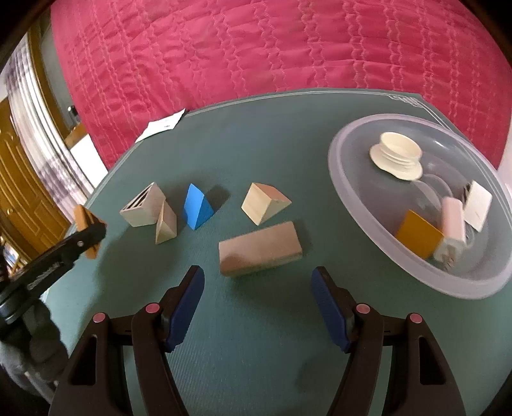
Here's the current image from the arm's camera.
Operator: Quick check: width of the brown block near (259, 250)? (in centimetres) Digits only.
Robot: 2.9
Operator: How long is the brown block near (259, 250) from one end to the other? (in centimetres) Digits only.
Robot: 5.9
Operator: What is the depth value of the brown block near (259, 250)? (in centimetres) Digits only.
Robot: 13.8
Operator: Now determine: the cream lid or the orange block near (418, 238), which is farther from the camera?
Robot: cream lid
